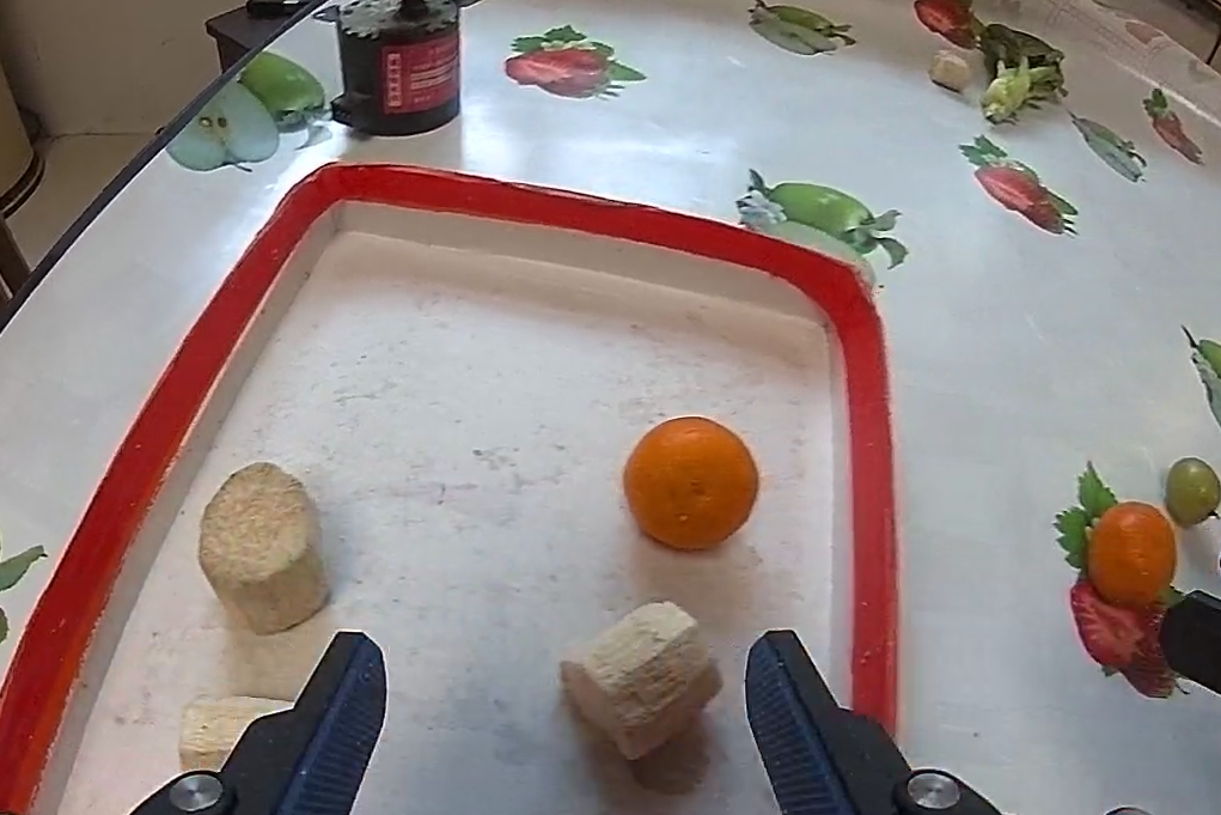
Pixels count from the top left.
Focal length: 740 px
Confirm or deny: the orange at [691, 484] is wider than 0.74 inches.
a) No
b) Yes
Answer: b) Yes
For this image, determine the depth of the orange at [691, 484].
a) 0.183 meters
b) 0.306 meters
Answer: a) 0.183 meters
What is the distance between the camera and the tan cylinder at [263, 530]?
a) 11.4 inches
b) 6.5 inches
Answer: b) 6.5 inches
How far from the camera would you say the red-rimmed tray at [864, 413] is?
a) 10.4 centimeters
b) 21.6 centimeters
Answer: b) 21.6 centimeters
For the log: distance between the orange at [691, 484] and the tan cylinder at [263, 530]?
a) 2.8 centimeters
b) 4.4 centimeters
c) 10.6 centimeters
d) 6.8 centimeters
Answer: c) 10.6 centimeters
